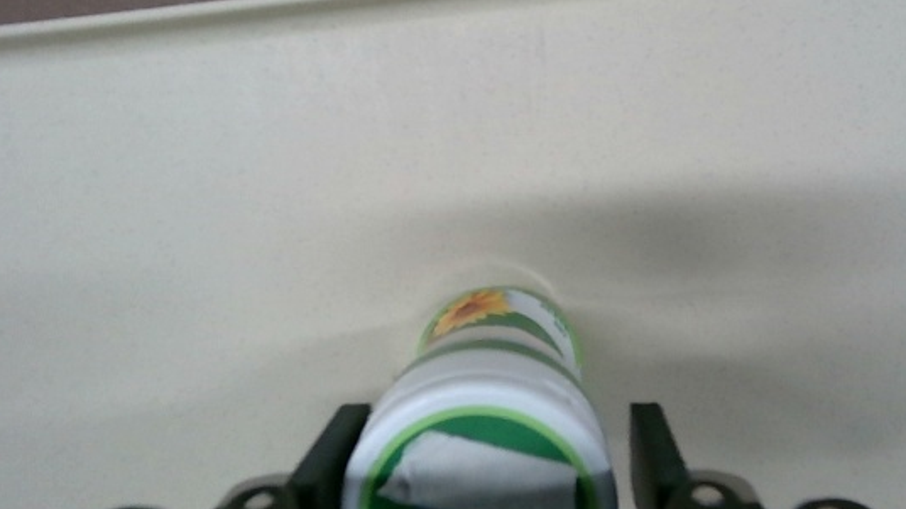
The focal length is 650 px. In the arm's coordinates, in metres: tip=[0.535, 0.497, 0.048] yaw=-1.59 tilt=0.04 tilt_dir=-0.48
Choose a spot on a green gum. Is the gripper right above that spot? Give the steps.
Green gum: at (480, 487)
Spot straight below the gripper: (502, 424)
Offset right in the picture ≈ -0.003 m
Offset up in the picture ≈ 0.001 m
Picture right, in the arm's axes = (cos(yaw), sin(yaw)) = (cos(-1.59), sin(-1.59)) = (-0.019, -1.000)
Picture up, in the arm's axes = (-sin(yaw), cos(yaw)) = (1.000, -0.019)
Move = offset right × picture right + offset up × picture up = -0.003 × (-0.019, -1.000) + 0.001 × (1.000, -0.019) = (0.001, 0.003) m
New position = tip + move = (0.535, 0.497) + (0.001, 0.003) = (0.536, 0.500) m
Distance to move = √(0.001² + 0.003²) = 0.003 m
Lined up (within 0.02 m)? 0.003 < 0.02, so yes
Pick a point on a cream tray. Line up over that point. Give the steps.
Cream tray: at (754, 132)
Spot straight below the gripper: (502, 424)
Offset right in the picture ≈ 0.077 m
Offset up in the picture ≈ 0.068 m
Picture right, in the arm's axes = (cos(yaw), sin(yaw)) = (cos(-1.59), sin(-1.59)) = (-0.019, -1.000)
Picture up, in the arm's axes = (-sin(yaw), cos(yaw)) = (1.000, -0.019)
Move = offset right × picture right + offset up × picture up = 0.077 × (-0.019, -1.000) + 0.068 × (1.000, -0.019) = (0.067, -0.078) m
New position = tip + move = (0.535, 0.497) + (0.067, -0.078) = (0.602, 0.419) m
Distance to move = √(0.067² + (-0.078)²) = 0.103 m
Already lined up (within 0.02 m)? 0.103 ≥ 0.02, so no
